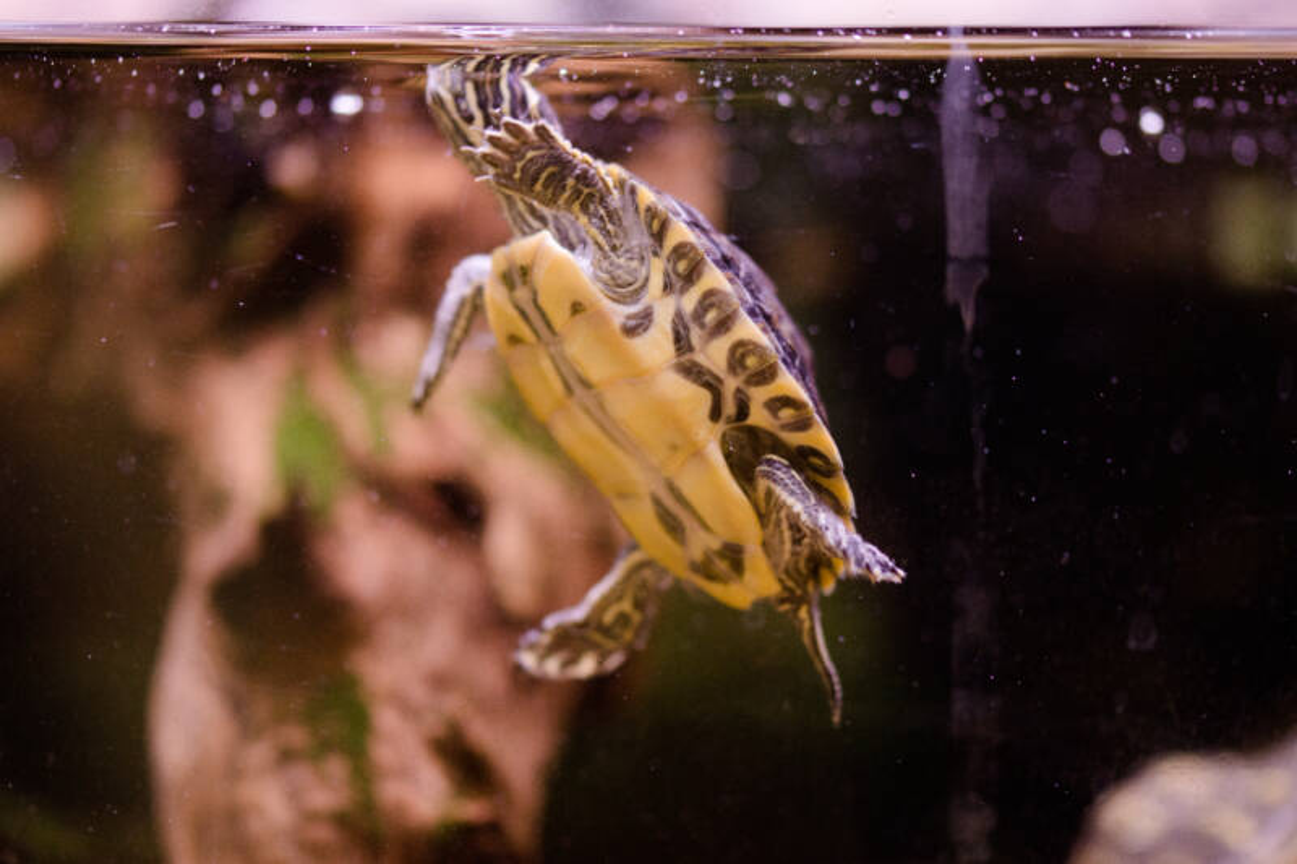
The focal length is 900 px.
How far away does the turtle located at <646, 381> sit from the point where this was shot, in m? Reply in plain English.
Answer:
The turtle located at <646, 381> is at a depth of 0.196 m.
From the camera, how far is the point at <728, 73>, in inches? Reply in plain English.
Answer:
In this image, the depth of the point at <728, 73> is roughly 9.4 in.
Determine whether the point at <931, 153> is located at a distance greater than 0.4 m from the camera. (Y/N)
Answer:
N.
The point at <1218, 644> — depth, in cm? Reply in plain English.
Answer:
The point at <1218, 644> lies at roughly 23.7 cm from the camera.
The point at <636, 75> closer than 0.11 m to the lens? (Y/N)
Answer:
N.
